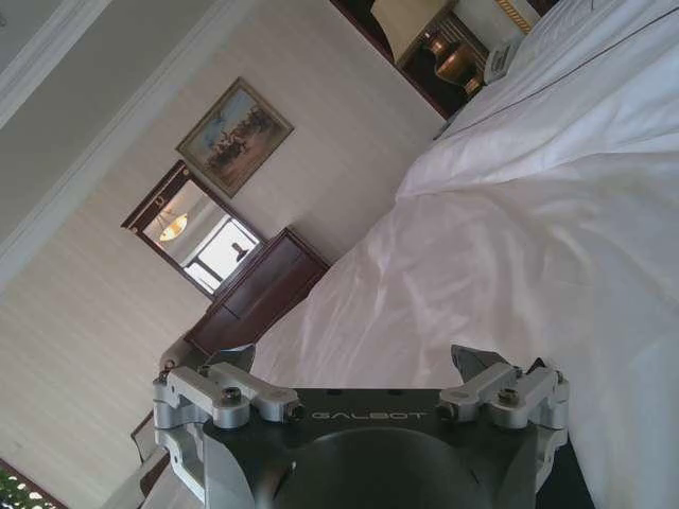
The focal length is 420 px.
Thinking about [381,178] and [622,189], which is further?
[381,178]

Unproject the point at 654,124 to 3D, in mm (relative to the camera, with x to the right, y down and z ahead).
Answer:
(323, -136, 418)

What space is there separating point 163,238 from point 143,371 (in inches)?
47.37

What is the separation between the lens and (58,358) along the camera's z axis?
3.58 m

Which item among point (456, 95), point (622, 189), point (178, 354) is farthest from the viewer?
point (456, 95)

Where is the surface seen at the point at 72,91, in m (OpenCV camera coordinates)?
(-1.714, -1.091, 2.690)

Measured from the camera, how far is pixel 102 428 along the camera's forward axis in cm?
367.0

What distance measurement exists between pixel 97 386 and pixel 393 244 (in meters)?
3.65

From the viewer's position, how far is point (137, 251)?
352.2cm

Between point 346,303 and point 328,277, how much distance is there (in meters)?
0.50

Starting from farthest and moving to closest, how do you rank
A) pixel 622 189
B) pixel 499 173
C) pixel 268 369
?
pixel 268 369 → pixel 499 173 → pixel 622 189

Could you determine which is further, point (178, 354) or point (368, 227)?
point (368, 227)

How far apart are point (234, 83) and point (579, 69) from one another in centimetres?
324.7

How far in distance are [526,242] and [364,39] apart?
3.44m

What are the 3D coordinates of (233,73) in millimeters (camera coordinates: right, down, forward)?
(-833, -1524, 3408)

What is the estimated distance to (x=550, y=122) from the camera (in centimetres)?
62.0

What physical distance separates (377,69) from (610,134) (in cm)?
331.1

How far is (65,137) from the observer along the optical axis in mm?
2975

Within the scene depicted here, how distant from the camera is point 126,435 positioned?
3689mm

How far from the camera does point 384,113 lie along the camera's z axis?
3.50 meters

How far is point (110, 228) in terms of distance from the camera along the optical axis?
348.8 centimetres

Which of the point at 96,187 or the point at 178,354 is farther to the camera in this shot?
the point at 96,187

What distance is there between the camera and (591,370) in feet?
0.95
